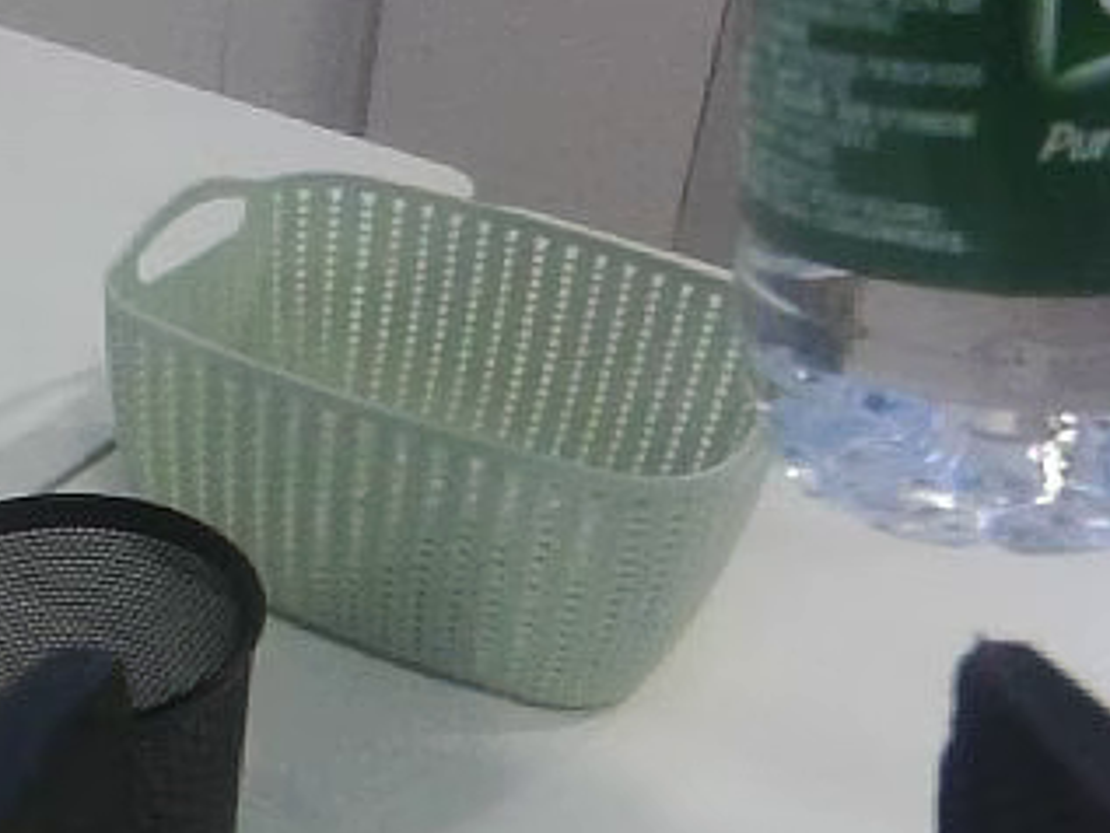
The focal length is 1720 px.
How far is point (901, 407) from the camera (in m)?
0.176
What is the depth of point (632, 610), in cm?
49.0
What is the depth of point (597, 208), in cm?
201.0
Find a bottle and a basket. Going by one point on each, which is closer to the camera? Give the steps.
Bottle: pixel (1031, 54), depth ≈ 15.5 cm
Basket: pixel (432, 425), depth ≈ 47.3 cm
Compare the depths: 15.5 < 47.3
Closer: bottle
